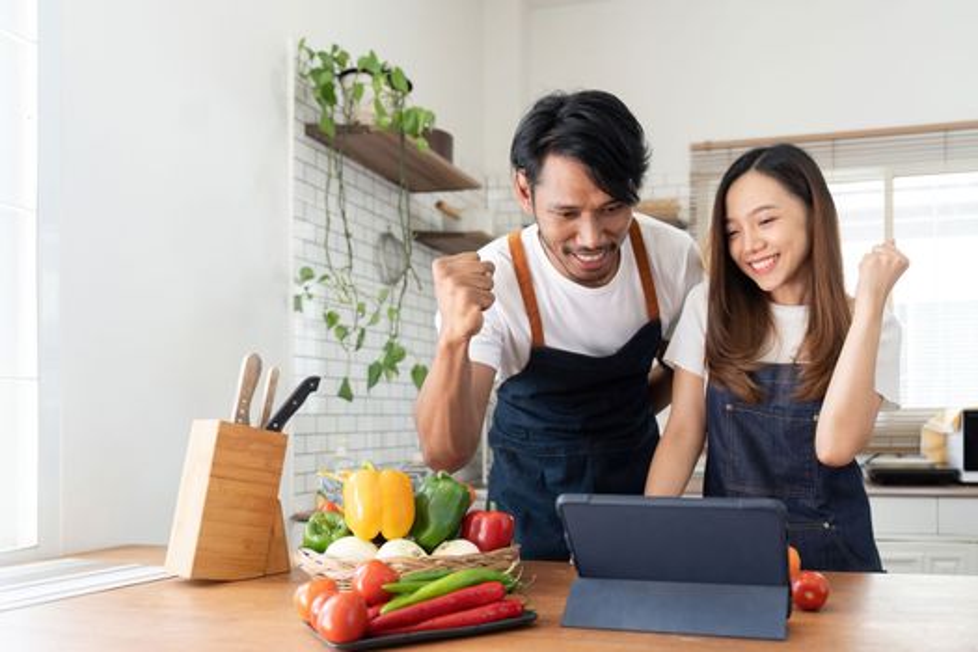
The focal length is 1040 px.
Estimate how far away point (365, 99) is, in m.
3.35
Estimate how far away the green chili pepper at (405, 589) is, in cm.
129.1
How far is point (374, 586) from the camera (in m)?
1.29
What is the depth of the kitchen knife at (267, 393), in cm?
183.9
